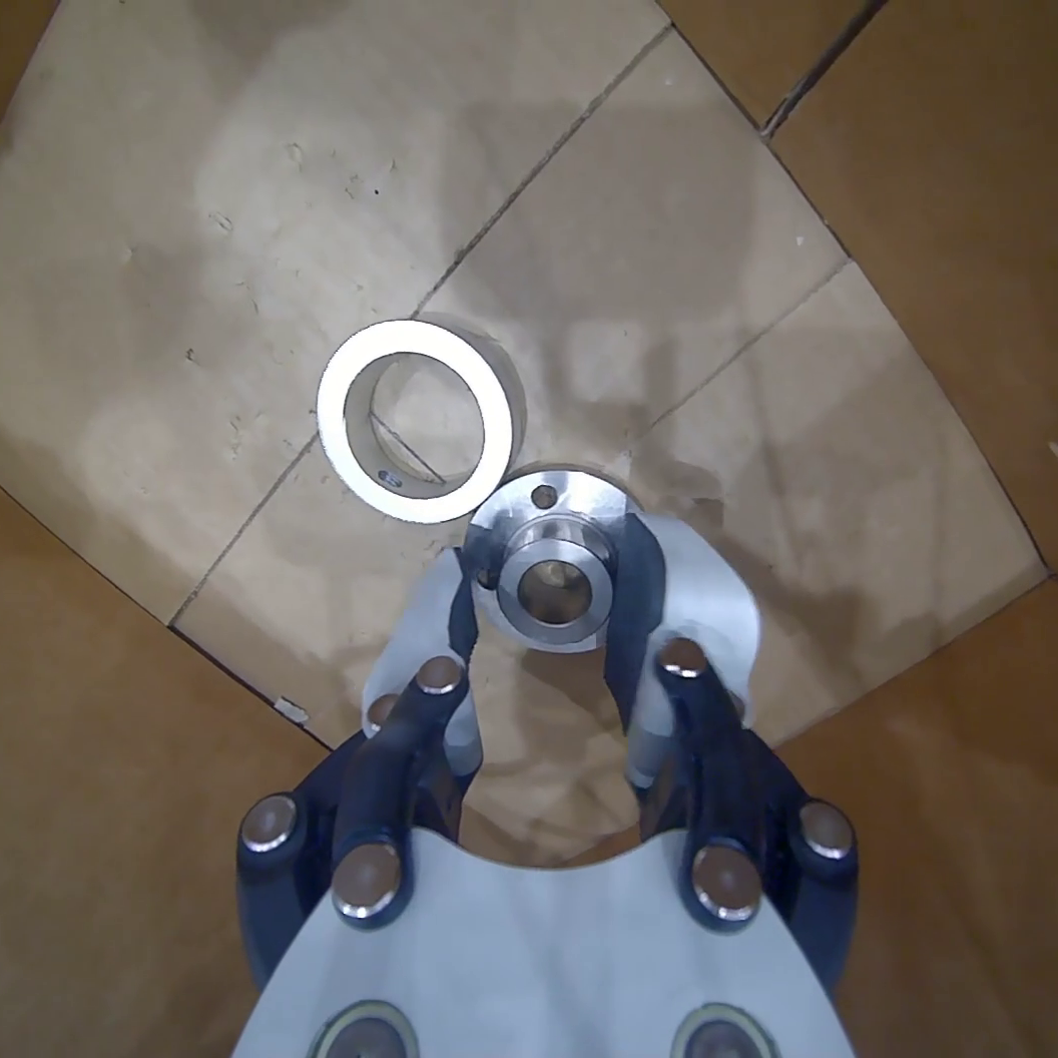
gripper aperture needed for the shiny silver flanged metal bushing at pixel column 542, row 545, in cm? 3.8 cm
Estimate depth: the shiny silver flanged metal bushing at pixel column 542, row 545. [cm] 11.3 cm
